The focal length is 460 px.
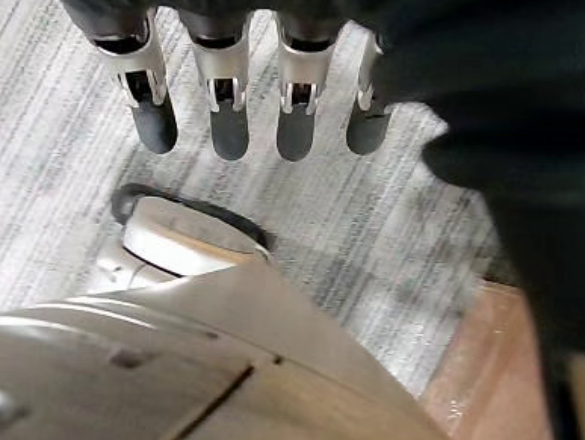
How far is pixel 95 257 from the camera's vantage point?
0.511 metres

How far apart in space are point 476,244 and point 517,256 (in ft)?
1.742

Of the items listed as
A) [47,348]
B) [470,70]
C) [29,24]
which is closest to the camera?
[470,70]

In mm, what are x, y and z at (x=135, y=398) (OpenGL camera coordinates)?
(-28, -32, -80)

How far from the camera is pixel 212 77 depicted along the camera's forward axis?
5.92 inches

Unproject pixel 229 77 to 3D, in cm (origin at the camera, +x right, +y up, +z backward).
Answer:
(-2.1, 4.7, -15.2)

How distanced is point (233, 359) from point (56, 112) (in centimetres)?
48.2

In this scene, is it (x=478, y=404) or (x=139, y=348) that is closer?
(x=139, y=348)

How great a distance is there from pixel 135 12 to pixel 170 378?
3.02 inches

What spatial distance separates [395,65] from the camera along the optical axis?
0.187 feet

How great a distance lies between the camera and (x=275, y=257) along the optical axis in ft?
1.734

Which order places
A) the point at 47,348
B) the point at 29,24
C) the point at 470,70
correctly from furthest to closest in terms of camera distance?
the point at 29,24 > the point at 47,348 > the point at 470,70

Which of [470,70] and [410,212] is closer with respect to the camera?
[470,70]

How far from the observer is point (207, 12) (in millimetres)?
84

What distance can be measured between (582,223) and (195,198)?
48.4 cm

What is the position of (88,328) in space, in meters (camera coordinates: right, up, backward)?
(-0.048, -0.026, -0.104)

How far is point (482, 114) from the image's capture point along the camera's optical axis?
5.6 centimetres

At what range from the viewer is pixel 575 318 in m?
0.064

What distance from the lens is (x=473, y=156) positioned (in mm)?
61

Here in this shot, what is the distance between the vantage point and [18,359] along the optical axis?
8.3 centimetres

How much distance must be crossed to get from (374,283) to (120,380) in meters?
0.481

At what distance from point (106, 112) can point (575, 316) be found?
0.523 meters
